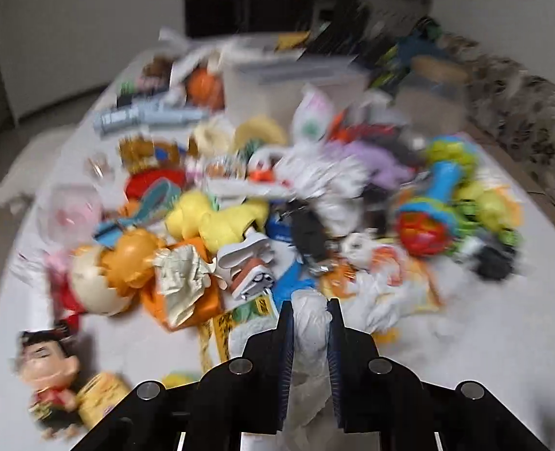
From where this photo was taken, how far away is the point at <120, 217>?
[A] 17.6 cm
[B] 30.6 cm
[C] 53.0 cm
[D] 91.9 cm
[B] 30.6 cm
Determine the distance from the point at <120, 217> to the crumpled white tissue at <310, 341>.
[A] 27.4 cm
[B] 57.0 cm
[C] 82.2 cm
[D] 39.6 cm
[A] 27.4 cm
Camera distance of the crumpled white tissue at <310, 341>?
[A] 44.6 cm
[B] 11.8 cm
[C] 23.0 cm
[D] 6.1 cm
[B] 11.8 cm
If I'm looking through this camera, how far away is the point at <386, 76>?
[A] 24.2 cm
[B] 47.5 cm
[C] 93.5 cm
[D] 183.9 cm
[B] 47.5 cm
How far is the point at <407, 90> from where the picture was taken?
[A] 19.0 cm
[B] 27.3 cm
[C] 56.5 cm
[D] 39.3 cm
[D] 39.3 cm
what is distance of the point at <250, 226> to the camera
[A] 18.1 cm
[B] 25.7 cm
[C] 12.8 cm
[B] 25.7 cm
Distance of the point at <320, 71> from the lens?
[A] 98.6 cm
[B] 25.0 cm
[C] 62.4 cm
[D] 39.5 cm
[D] 39.5 cm
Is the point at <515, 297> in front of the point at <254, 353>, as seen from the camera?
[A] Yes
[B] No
[B] No
